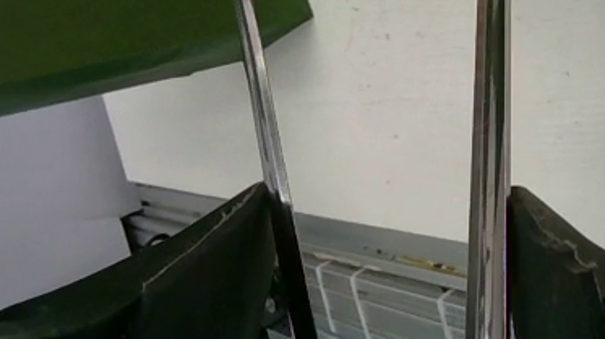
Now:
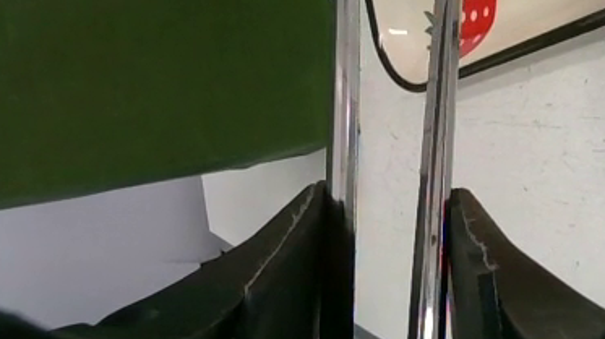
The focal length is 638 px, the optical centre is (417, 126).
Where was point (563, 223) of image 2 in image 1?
[551, 39]
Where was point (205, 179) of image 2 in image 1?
[115, 126]
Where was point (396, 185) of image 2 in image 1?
[361, 59]
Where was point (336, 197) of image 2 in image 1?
on the gripper
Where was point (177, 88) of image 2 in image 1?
out of view
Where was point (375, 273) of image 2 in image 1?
[342, 157]
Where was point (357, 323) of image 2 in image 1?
[325, 216]
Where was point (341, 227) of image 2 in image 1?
on the gripper
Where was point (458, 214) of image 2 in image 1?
on the gripper
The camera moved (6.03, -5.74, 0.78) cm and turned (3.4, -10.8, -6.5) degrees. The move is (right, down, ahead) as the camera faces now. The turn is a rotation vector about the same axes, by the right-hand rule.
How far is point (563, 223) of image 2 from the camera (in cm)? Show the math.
Same point in image 1: (551, 39)
Lens distortion: small
Without the rotation = (551, 39) rotated by (-3.4, 10.8, 6.5) degrees = (690, 97)
Parallax in x = 690 - 563 = 127 px
Pixels from centre = 690 - 417 = 273 px
Depth = (focal length × move right - pixels from centre × move ahead) / parallax = (638 × 6.03 - 273 × 0.78) / 127 = (3847.14 - 212.94) / 127 = 3634.2 / 127 = 28.6 cm
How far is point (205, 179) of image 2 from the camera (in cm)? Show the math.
Same point in image 1: (115, 126)
Lens distortion: small
Without the rotation = (115, 126) rotated by (-3.4, 10.8, 6.5) degrees = (251, 137)
Parallax in x = 251 - 205 = 46 px
Pixels from centre = 251 - 417 = -166 px
Depth = (focal length × move right - pixels from centre × move ahead) / parallax = (638 × 6.03 - (-166) × 0.78) / 46 = (3847.14 - (-129.48)) / 46 = 3976.62 / 46 = 86.4 cm
